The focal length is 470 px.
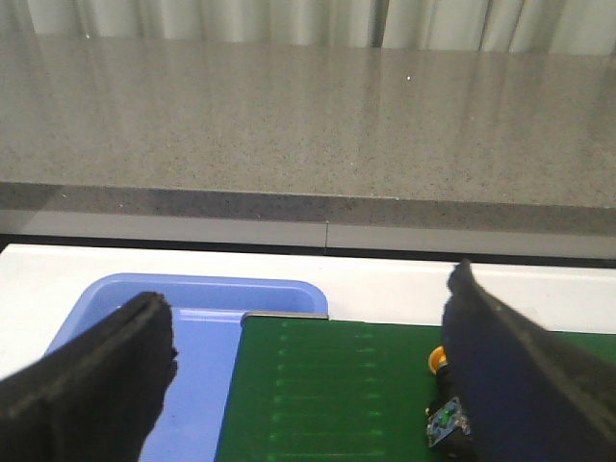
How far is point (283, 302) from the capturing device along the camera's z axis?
526mm

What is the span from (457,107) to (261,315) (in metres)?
0.542

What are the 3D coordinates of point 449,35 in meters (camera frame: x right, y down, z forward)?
(0.312, -0.389, 1.058)

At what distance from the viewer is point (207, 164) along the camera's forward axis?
618mm

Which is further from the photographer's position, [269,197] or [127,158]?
[127,158]

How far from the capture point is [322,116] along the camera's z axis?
0.757m

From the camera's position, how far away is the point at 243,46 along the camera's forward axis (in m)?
1.071

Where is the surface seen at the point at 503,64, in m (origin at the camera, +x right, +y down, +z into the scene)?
(0.408, -0.303, 0.996)

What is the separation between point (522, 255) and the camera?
60.1 centimetres

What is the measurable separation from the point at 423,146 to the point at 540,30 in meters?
0.601

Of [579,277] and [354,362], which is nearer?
[354,362]

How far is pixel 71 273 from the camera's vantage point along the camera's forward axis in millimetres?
578

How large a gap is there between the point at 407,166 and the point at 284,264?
207 mm

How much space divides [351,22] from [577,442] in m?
1.089

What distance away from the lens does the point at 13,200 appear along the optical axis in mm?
586

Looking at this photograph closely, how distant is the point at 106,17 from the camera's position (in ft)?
3.526

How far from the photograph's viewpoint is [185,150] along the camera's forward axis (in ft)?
2.125

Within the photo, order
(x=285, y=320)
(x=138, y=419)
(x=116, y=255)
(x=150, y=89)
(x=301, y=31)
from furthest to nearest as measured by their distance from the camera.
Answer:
(x=301, y=31) > (x=150, y=89) > (x=116, y=255) > (x=285, y=320) > (x=138, y=419)

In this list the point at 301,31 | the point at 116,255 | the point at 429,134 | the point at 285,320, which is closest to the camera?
the point at 285,320

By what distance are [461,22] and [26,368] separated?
1.124 metres

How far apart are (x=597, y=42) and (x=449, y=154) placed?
674 millimetres

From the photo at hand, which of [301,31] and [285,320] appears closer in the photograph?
[285,320]

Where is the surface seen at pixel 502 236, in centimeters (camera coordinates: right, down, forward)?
(23.8, 3.3, 58.2)
